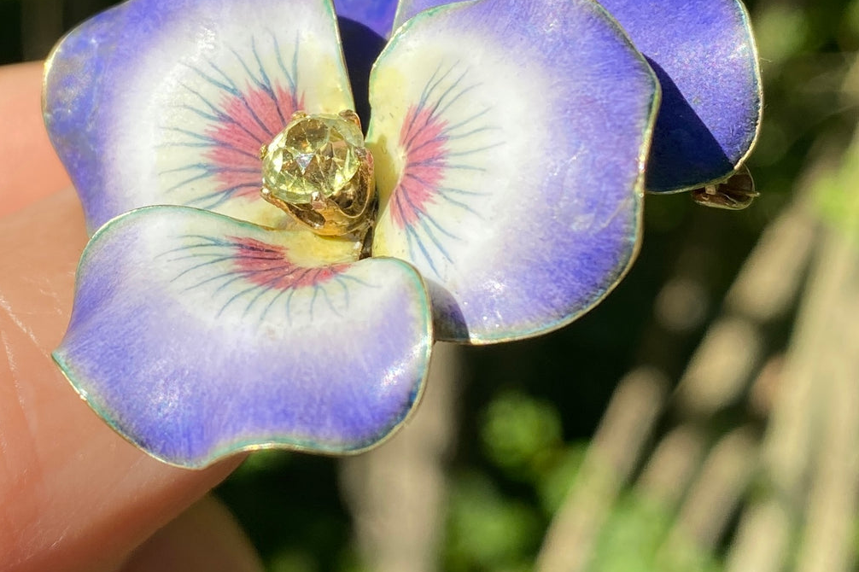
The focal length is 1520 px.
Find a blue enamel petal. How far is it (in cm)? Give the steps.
Position in the image: (242, 336)
Edge pixels: (73, 318), (426, 358)
Span in pixels = √((426 − 73)² + (358 − 318)²) = 355 px
True span ≈ 1.5 cm
Depth = focal length × true span / span in pixels = 1520 × 1.5 / 355 = 6.4 cm
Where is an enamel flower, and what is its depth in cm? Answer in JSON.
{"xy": [397, 211], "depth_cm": 6.8}
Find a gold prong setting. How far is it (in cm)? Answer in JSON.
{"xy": [322, 173], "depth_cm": 6.6}
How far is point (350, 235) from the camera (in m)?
0.071
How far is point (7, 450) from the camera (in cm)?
7.6
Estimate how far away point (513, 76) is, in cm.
6.4
